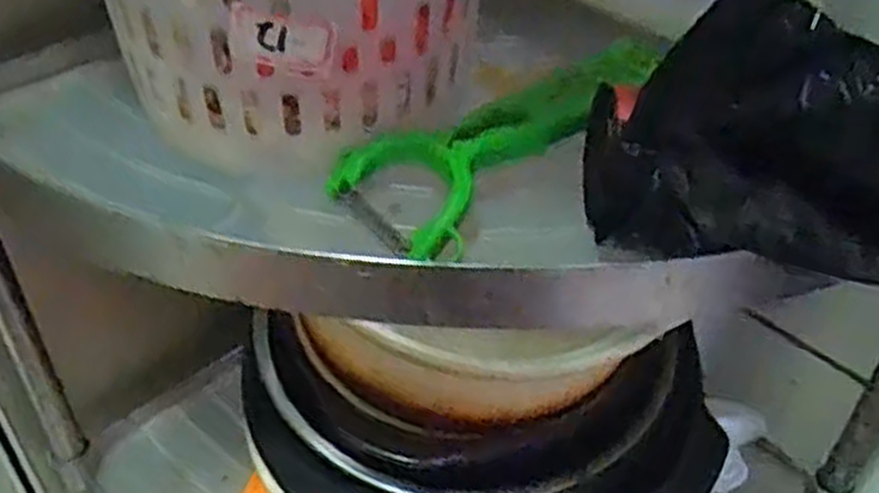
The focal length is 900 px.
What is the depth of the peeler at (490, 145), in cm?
35.7
